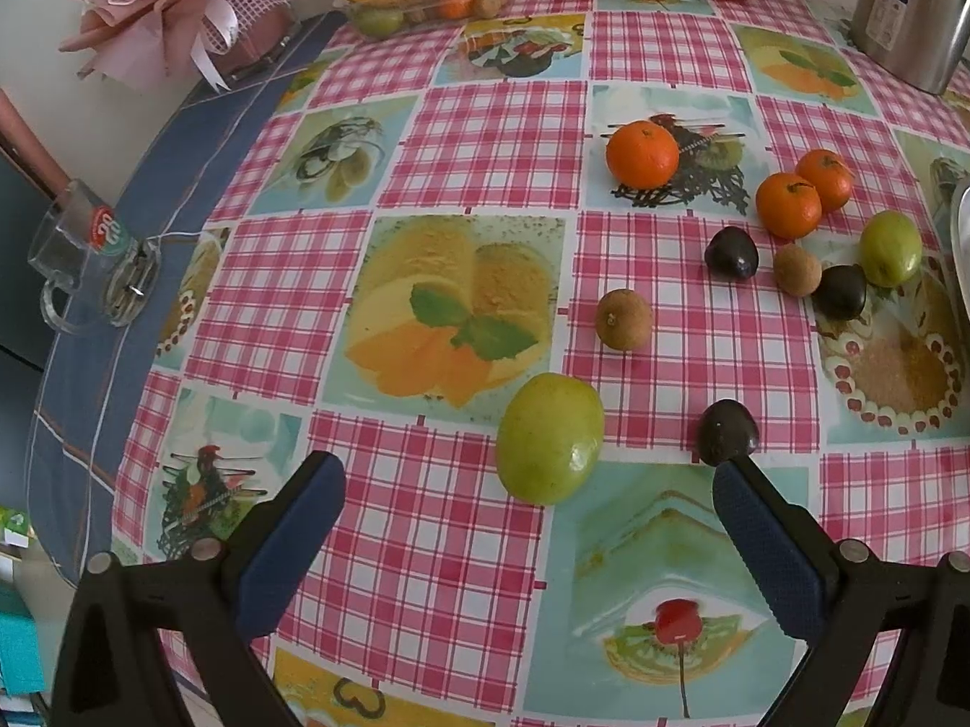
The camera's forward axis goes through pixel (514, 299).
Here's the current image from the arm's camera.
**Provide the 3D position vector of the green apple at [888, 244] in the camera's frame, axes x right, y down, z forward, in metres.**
[0.184, -0.041, 0.167]

